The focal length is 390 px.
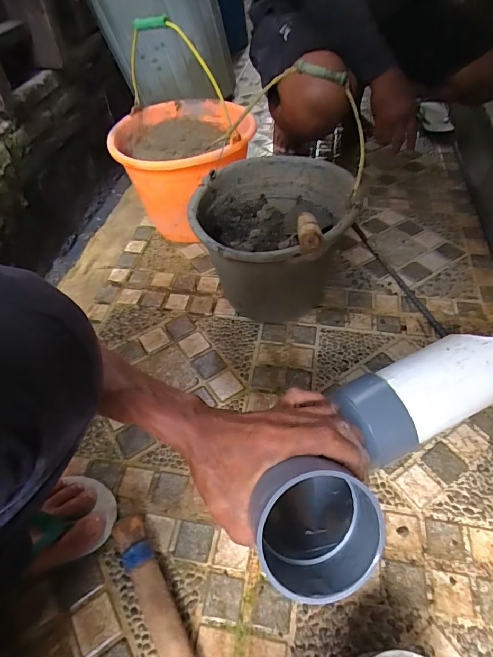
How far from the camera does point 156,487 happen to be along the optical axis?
0.53 meters

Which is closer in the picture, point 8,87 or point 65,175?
point 8,87

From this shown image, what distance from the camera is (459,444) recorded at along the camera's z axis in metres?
0.55

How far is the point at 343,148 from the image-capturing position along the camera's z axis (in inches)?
47.09

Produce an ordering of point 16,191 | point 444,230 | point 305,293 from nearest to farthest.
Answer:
point 305,293, point 444,230, point 16,191

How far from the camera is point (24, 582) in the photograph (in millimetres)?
451

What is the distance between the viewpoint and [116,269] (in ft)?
2.75

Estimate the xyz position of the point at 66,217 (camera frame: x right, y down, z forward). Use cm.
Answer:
(-55.4, -34.3, 119.4)

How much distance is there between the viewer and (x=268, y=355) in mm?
669

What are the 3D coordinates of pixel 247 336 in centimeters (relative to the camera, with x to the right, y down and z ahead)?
(0.1, 1.5, 69.9)

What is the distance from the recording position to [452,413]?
40.0 centimetres

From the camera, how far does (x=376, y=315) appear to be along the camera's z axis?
723 millimetres

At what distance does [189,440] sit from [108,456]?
28.1 cm

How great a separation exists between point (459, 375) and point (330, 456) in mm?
188

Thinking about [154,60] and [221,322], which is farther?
[154,60]

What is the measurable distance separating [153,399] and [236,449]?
0.299ft

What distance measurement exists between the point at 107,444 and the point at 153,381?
259mm

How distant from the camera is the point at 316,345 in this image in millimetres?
681

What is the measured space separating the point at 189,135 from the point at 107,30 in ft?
2.23

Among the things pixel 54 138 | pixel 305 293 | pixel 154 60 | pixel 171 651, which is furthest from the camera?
pixel 154 60

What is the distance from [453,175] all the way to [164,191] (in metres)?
0.78

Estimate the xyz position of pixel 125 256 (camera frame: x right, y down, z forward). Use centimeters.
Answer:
(-27.3, -16.2, 87.6)

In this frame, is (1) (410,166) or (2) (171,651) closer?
(2) (171,651)
